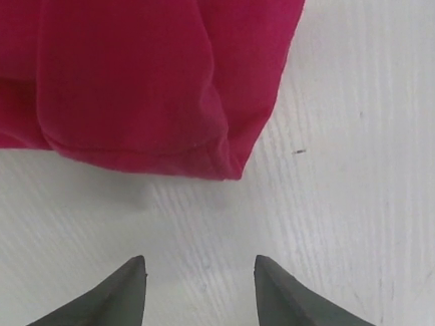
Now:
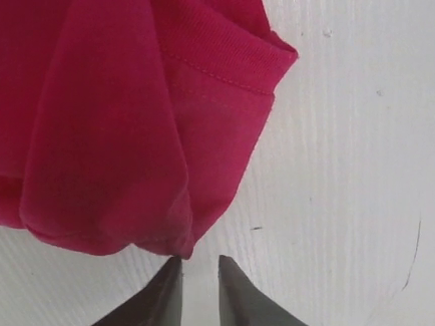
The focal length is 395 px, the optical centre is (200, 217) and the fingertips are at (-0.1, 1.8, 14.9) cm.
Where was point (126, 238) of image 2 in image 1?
[152, 154]
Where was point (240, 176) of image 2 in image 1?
[277, 77]
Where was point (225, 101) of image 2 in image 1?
out of view
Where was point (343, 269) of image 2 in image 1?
[403, 201]
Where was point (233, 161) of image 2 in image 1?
[267, 58]
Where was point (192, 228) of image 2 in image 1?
[230, 146]
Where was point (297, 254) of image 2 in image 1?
[347, 182]
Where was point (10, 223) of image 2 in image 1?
[31, 138]
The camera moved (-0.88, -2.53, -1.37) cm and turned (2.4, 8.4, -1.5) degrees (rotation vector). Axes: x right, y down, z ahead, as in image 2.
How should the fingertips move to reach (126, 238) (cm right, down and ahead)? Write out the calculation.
In image 1: (152, 154)
Lens distortion: small
Corrected for the turn = (152, 154) rotated by (-2.4, -8.4, 1.5) degrees = (94, 167)
Disparity in y = 167 − 238 = -71 px
Pixels from centre = 167 − 217 = -50 px
Depth = (focal length × move down − pixels from centre × move ahead) ÷ disparity = (395 × (-2.53) − (-50) × (-1.37)) ÷ (-71) = (-999.35 − 68.5) ÷ (-71) = -1067.85 ÷ (-71) = 15.0 cm
Right of the camera = (x − centre x) × depth ÷ focal length = (126 − 200) × 15.0 ÷ 395 = -2.8 cm
Down from the camera = (y − centre y) × depth ÷ focal length = (238 − 217) × 15.0 ÷ 395 = 0.8 cm
Offset = (right, down, depth) − fingertips = (-2.8, 0.8, 15.0) − (-0.1, 1.8, 14.9) = (-2.7, -1.0, 0.1) cm
Is that point where the fingertips would close? maybe
